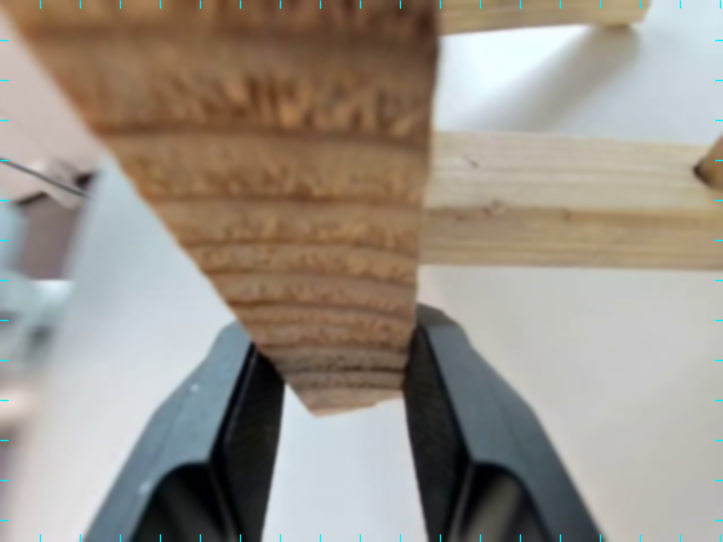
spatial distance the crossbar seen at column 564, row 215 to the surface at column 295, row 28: 78 mm
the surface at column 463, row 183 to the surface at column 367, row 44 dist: 58 mm
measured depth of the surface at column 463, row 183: 87 mm
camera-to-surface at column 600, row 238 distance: 91 mm
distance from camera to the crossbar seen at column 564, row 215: 86 mm
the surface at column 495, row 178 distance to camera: 87 mm
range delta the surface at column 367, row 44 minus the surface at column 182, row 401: -25 mm
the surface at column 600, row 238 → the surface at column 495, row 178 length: 33 mm
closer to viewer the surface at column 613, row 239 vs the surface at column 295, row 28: the surface at column 295, row 28
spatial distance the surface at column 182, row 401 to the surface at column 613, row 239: 109 mm
